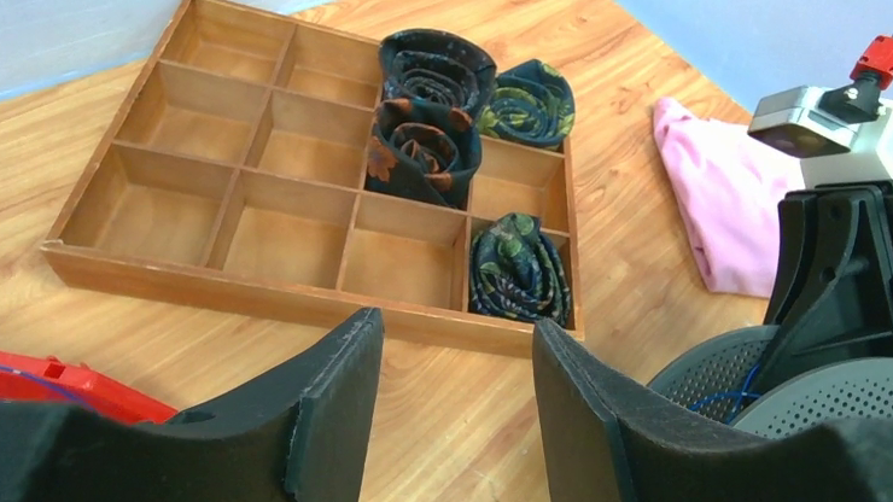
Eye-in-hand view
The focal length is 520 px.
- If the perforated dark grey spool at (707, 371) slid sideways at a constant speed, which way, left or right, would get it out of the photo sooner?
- Right.
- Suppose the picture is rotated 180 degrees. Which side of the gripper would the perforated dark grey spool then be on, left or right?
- Left.
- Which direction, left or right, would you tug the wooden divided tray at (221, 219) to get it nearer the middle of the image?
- Right.
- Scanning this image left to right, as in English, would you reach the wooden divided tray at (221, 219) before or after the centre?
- Before.
